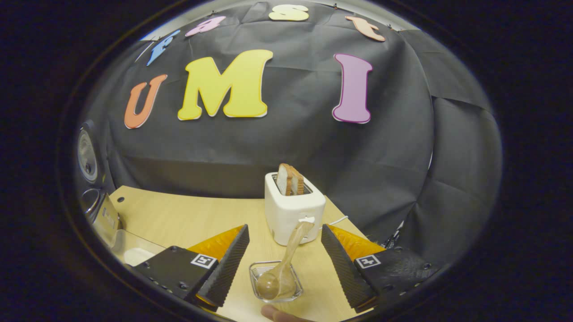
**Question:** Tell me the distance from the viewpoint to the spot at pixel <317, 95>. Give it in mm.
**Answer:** About 385 millimetres

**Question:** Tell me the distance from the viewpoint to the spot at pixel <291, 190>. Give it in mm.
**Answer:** About 369 millimetres

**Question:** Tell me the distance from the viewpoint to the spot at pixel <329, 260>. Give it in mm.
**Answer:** About 289 millimetres

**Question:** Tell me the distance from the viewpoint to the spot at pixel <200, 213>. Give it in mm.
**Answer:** About 443 millimetres

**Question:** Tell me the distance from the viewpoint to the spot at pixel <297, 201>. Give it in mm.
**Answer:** About 304 millimetres

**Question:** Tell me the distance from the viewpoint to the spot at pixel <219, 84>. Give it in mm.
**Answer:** About 375 millimetres

